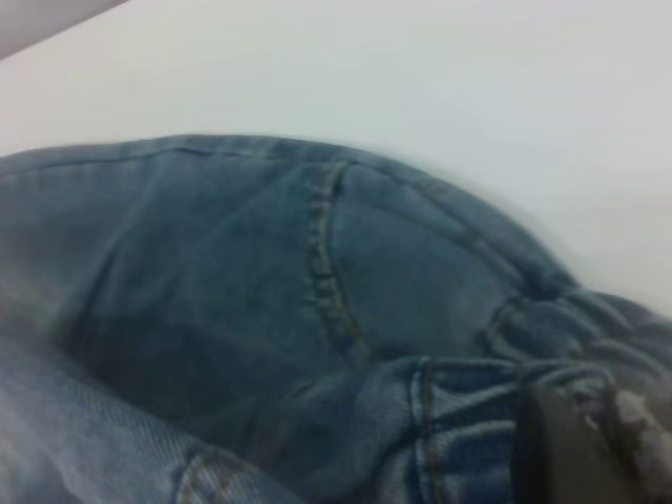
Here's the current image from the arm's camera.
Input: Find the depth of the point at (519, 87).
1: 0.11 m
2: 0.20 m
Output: 2: 0.20 m
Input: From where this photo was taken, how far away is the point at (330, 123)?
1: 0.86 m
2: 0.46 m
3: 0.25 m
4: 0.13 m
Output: 3: 0.25 m
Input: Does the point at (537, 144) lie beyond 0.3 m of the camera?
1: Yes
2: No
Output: 2: No
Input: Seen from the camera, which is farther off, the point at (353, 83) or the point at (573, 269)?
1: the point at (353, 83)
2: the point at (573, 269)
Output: 1: the point at (353, 83)
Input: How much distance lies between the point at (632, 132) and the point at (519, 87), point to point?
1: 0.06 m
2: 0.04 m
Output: 2: 0.04 m
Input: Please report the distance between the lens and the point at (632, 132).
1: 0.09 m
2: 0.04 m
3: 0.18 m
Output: 3: 0.18 m
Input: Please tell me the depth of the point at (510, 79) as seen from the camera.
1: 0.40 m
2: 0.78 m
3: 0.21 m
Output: 3: 0.21 m
